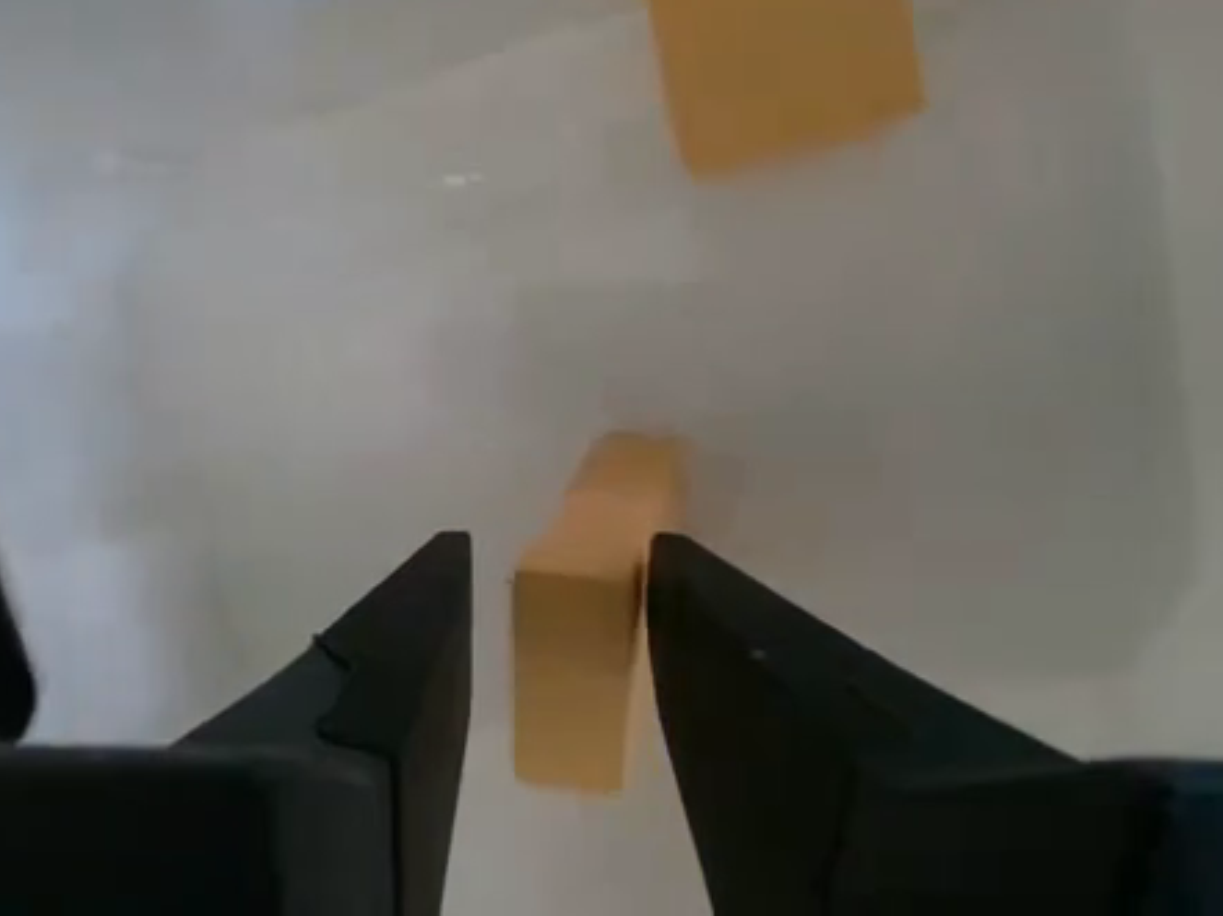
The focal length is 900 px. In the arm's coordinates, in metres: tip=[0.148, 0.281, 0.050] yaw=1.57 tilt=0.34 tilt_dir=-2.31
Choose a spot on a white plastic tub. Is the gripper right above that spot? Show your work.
White plastic tub: at (278, 280)
Going straight down, the gripper lands at: (561, 584)
Gap right in the picture: about -0.059 m
Gap up in the picture: about 0.039 m
Picture right, in the arm's axes = (cos(yaw), sin(yaw)) = (cos(1.57), sin(1.57)) = (0.001, 1.000)
Picture up, in the arm's axes = (-sin(yaw), cos(yaw)) = (-1.000, 0.001)
Move = gap right * picture right + gap up * picture up = -0.059 * (0.001, 1.000) + 0.039 * (-1.000, 0.001) = (-0.039, -0.059) m
Goal = tip + move = (0.148, 0.281) + (-0.039, -0.059) = (0.109, 0.222) m
Distance to move = sqrt((-0.039)^2 + (-0.059)^2) = 0.071 m
Lined up (within 0.02 m)? 0.071 >= 0.02, so no
